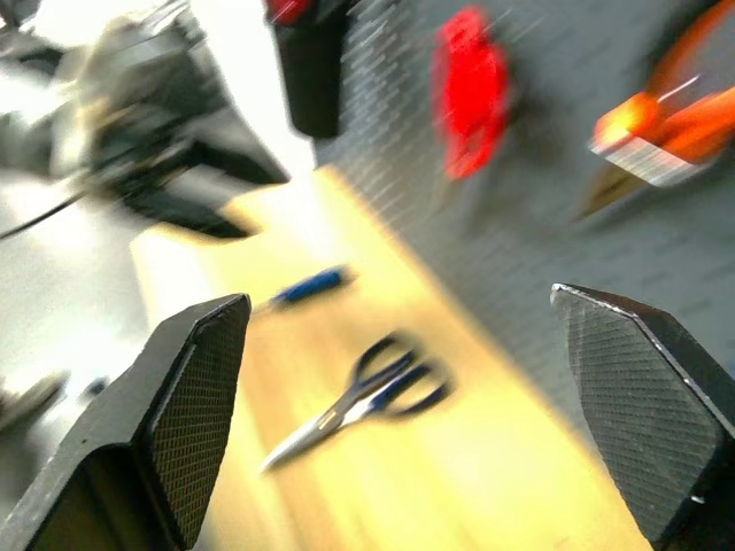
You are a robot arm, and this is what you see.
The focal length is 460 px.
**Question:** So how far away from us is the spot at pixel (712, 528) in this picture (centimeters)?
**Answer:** 6.1

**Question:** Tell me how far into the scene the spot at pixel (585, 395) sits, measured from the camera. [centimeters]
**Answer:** 9.1

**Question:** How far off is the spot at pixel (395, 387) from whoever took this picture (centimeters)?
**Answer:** 40.4

